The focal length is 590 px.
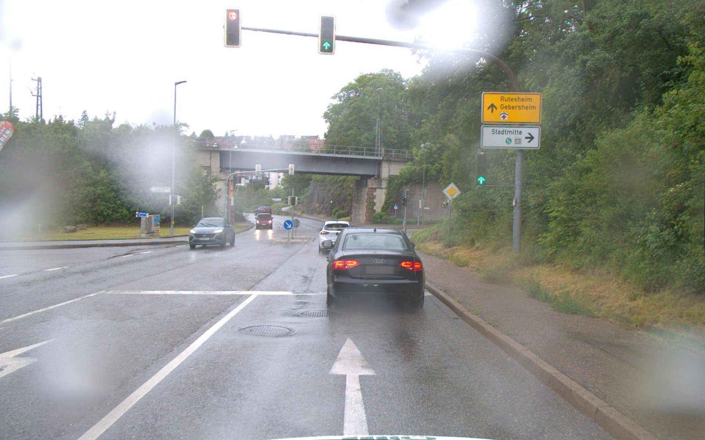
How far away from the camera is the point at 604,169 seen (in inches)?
513

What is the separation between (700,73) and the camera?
913 cm

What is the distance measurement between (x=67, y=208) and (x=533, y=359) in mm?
53952

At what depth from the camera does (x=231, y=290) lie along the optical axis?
1312cm

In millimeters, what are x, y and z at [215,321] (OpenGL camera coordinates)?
(-2069, -1459, -8607)

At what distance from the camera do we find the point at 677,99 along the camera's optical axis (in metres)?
9.55

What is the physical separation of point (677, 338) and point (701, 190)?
2.68m

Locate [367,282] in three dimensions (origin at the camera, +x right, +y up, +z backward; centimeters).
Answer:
(15, -104, -968)

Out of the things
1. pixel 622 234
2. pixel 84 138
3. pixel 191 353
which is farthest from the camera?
pixel 84 138

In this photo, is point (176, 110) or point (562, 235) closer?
point (562, 235)

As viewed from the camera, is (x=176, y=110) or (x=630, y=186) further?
(x=176, y=110)

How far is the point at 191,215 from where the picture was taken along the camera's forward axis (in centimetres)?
5757

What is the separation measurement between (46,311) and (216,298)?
2994mm

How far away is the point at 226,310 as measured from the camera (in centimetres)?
993

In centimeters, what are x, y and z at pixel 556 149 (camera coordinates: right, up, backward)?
(617, 201, -1849)

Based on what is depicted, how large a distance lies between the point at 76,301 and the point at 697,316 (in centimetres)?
1022

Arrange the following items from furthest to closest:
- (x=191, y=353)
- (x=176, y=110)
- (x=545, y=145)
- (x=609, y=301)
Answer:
(x=176, y=110), (x=545, y=145), (x=609, y=301), (x=191, y=353)

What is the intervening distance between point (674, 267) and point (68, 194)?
54545 mm

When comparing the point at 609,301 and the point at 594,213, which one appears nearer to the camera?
the point at 609,301

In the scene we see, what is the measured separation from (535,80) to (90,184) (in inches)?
1768

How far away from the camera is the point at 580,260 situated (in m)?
13.5

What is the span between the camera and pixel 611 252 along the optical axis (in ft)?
40.0

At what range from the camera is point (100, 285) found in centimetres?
1352
